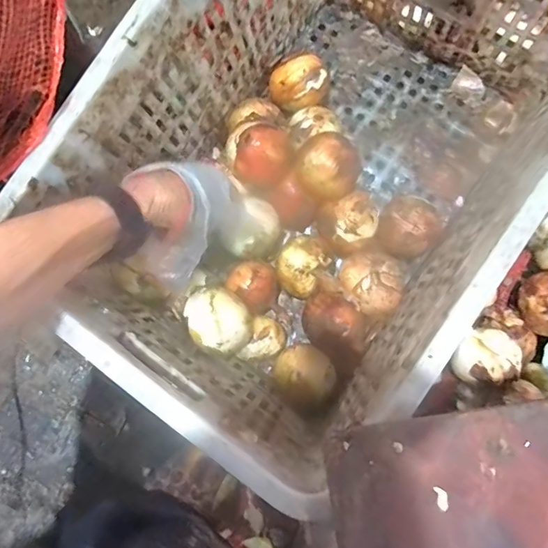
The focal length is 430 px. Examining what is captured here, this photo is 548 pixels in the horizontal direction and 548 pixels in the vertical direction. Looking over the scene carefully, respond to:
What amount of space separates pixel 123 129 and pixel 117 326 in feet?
0.607

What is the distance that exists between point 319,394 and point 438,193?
0.303 meters

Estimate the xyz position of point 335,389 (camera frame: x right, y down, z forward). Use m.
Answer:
(0.073, 0.137, 0.514)

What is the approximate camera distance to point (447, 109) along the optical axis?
588mm

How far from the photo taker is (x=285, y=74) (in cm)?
54.7

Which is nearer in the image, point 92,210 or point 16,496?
point 92,210

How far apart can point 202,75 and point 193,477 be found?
0.460m

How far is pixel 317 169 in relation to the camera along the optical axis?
1.552ft

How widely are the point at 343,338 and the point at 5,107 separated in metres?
0.393

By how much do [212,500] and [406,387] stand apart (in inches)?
12.50

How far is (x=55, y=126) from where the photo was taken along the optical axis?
357 millimetres

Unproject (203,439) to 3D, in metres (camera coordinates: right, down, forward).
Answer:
(-0.052, 0.124, 0.325)

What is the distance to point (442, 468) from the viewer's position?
28.4 cm

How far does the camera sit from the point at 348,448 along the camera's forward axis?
29.2cm

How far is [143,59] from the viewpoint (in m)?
0.382

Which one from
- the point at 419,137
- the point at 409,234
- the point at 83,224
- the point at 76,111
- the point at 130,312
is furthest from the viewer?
the point at 419,137

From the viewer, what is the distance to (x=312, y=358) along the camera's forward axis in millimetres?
521

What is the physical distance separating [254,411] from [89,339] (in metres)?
0.166

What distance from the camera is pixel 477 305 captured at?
305 millimetres

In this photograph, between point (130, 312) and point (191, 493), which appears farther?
point (191, 493)

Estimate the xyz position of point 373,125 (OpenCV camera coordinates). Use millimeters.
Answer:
(134, -201, 588)

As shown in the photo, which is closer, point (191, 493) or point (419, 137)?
point (191, 493)

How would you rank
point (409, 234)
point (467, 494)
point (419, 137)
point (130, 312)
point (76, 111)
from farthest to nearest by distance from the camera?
point (419, 137), point (409, 234), point (130, 312), point (76, 111), point (467, 494)
